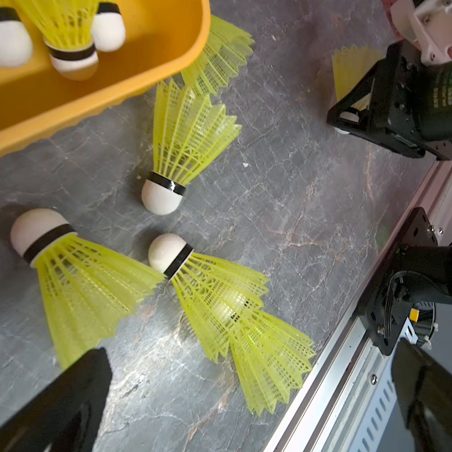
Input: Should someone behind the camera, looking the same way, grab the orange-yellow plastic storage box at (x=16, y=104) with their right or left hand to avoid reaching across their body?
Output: left
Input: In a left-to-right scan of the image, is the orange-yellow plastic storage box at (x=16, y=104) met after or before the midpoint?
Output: before
